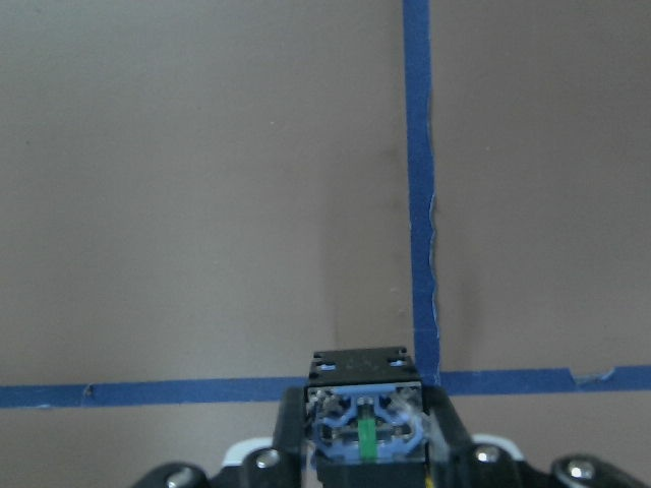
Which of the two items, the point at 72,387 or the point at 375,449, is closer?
the point at 375,449

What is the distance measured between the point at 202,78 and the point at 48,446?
16.7 centimetres

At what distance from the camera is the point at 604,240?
17.7cm

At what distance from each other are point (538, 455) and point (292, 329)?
4.23 inches

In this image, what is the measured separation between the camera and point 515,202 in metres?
0.179

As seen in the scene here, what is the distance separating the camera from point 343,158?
0.183 metres

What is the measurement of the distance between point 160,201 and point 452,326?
0.412ft

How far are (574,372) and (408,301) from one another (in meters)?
0.068

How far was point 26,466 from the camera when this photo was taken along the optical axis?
0.200m

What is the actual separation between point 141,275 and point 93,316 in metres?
0.028

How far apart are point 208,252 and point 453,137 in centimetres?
10.6

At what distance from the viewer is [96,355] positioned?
195 mm

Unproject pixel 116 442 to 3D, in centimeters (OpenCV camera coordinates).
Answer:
(-8.8, 8.2, 19.6)

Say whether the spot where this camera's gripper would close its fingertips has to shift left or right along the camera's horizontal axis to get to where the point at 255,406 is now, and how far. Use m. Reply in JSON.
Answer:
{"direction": "left", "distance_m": 0.041}

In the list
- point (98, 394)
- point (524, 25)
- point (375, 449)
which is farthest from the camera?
point (98, 394)

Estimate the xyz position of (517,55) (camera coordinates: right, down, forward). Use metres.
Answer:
(0.071, -0.071, 0.176)

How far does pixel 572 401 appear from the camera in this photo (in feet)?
0.593

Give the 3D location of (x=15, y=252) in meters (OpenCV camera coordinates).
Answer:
(-0.130, 0.003, 0.196)

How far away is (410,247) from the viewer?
0.599 ft

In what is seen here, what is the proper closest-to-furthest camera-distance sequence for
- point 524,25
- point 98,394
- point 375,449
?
point 375,449
point 524,25
point 98,394

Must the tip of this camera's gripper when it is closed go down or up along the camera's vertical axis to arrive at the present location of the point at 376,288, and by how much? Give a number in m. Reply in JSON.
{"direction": "up", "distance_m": 0.041}

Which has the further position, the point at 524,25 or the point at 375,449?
the point at 524,25

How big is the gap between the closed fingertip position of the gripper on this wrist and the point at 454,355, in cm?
4.6

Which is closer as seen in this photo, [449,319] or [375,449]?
[375,449]

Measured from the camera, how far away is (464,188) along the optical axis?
18.0cm

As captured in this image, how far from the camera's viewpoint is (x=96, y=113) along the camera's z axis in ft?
0.624

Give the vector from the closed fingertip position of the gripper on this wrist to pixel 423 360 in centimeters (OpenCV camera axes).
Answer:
(2.5, -1.3, 2.4)
